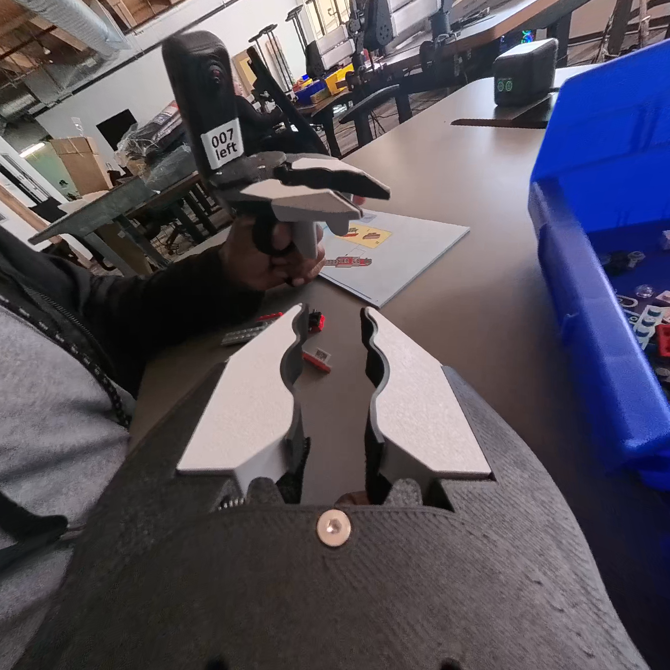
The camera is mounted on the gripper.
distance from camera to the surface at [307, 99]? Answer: 231.6 cm.
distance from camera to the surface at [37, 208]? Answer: 215.7 cm.
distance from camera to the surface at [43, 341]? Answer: 24.0 cm.
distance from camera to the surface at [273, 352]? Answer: 10.0 cm.
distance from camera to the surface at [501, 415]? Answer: 15.7 cm.
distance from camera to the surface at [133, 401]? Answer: 31.7 cm.
